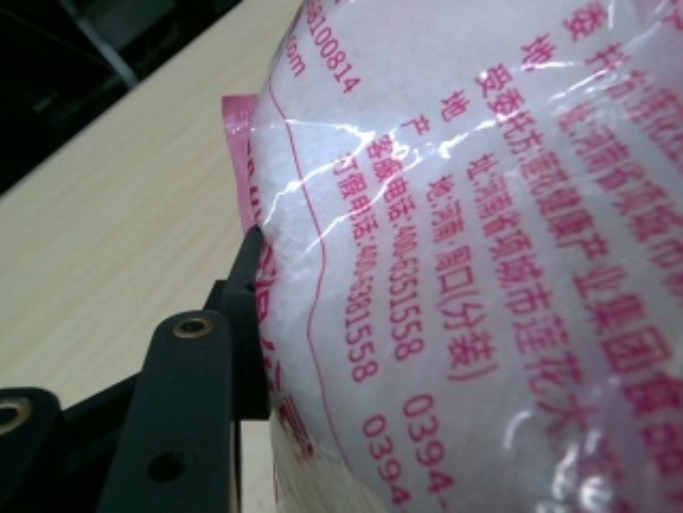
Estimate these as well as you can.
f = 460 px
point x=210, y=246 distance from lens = 11in
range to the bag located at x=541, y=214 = 3in
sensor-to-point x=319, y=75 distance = 4in
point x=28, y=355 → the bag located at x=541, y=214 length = 13in
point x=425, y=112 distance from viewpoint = 4in
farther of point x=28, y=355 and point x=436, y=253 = point x=28, y=355
